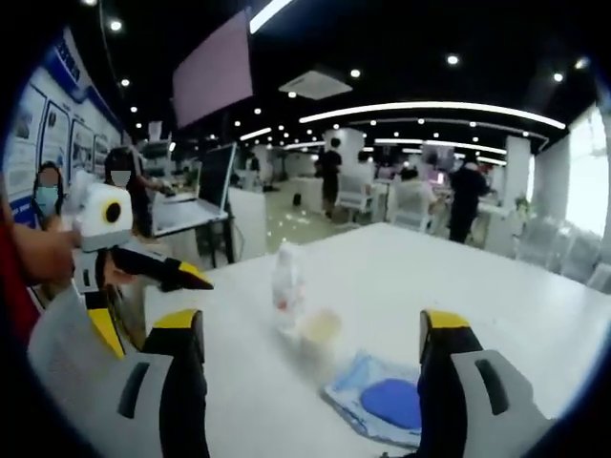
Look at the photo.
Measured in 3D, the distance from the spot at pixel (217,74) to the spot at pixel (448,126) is 19.6 feet.
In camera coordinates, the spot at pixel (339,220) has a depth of 12.7 feet.
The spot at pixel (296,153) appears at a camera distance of 16.8 feet.
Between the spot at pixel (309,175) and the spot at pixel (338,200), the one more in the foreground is the spot at pixel (338,200).
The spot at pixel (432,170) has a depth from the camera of 9.3 feet.
